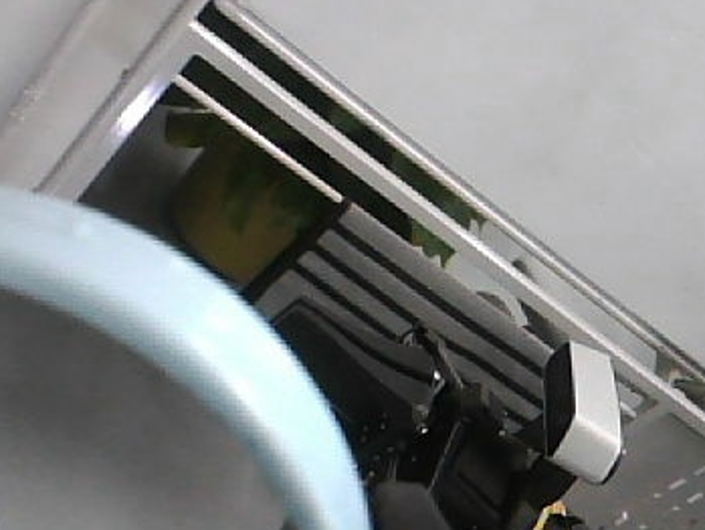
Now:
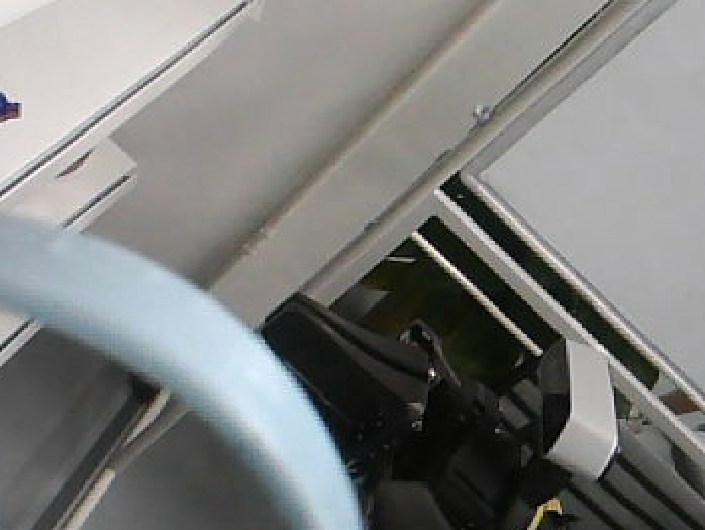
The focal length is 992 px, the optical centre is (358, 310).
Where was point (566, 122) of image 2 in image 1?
out of view
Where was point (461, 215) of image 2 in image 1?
[229, 52]
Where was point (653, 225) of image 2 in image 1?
[439, 39]
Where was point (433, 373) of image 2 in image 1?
moved
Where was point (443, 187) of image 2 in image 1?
[199, 18]
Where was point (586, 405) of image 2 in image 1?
moved
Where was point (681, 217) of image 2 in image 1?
[468, 26]
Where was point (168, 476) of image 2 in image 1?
out of view
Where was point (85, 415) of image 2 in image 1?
out of view
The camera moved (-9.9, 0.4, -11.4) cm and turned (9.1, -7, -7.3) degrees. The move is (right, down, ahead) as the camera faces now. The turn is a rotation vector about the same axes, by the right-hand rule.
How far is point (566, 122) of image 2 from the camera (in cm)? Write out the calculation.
In image 1: out of view, so can't triangulate
Depth by eye ≈ 102.6 cm
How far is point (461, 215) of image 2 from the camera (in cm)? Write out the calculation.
In image 1: (229, 52)
Lens distortion: small
Without the rotation = (229, 52) rotated by (-9.1, 7, 7.3) degrees = (375, 210)
Disparity in x = 375 − 461 = -86 px
Pixels from centre = 375 − 358 = 17 px
Depth = (focal length × move right − pixels from centre × move ahead) / disparity = (992 × (-9.9) − 17 × (-11.4)) / (-86) = (-9820.8 − (-193.8)) / (-86) = -9627 / (-86) = 111.9 cm
